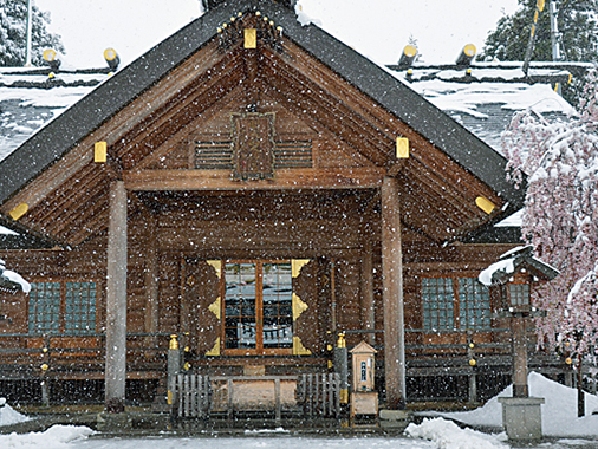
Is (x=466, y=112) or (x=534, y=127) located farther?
(x=466, y=112)

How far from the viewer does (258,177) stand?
11.5m

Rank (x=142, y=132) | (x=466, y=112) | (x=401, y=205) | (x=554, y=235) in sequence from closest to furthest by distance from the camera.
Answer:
(x=554, y=235) → (x=142, y=132) → (x=401, y=205) → (x=466, y=112)

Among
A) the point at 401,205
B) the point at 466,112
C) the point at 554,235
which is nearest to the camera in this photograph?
the point at 554,235

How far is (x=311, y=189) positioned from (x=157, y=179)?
2.71 m

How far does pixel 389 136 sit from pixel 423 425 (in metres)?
4.43

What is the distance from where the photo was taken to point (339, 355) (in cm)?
1195

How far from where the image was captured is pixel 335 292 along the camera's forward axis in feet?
48.9

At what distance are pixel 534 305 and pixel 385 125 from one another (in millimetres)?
3484

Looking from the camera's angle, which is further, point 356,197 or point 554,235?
point 356,197

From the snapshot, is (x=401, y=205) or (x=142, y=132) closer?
(x=142, y=132)

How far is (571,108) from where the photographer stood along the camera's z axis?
53.6ft

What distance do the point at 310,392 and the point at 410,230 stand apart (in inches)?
224

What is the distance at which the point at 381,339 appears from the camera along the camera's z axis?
48.8ft

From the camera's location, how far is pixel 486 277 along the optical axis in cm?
975

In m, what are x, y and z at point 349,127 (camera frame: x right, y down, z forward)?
(0.84, -1.64, 11.65)

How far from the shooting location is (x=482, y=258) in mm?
15652

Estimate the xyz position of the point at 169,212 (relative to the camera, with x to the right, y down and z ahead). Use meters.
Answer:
(-2.87, -0.27, 14.92)

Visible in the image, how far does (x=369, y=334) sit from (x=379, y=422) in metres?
4.22

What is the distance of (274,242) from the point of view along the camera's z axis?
1496 centimetres

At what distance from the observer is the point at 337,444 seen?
8851 mm

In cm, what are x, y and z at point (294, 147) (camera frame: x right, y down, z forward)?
(-8, -134, 1191)

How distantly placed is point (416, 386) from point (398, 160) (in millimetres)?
6447
